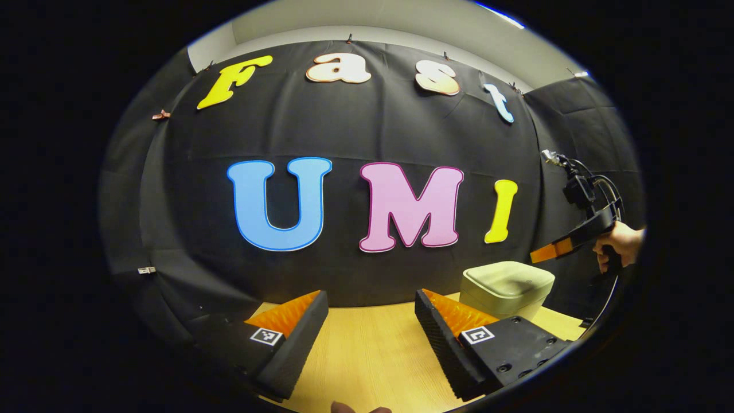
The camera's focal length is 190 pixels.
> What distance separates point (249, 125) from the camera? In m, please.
Point (249, 125) sits about 0.441 m away.
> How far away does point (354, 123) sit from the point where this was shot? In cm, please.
Approximately 51.3 cm.
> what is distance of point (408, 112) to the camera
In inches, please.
It's 21.3 in away.
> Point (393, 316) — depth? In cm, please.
Maybe 57.3 cm.
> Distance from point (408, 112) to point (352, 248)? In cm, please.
Roughly 55.2 cm in a straight line.
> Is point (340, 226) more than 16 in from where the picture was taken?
yes
